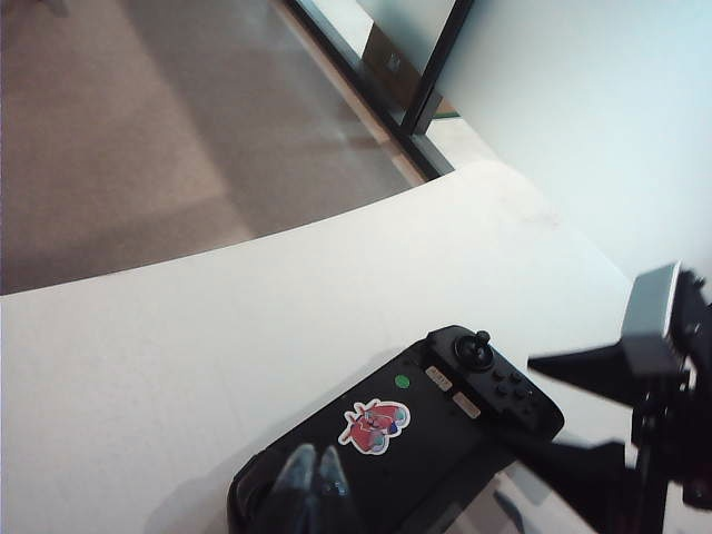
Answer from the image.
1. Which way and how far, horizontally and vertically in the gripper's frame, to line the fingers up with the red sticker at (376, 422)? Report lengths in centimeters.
right: 1.5, down: 16.2
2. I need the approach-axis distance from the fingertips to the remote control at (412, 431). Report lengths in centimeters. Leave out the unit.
16.9
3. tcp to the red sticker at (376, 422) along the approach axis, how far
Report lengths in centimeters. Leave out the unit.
16.9
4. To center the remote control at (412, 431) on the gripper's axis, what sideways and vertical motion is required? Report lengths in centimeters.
right: 3.8, down: 16.9
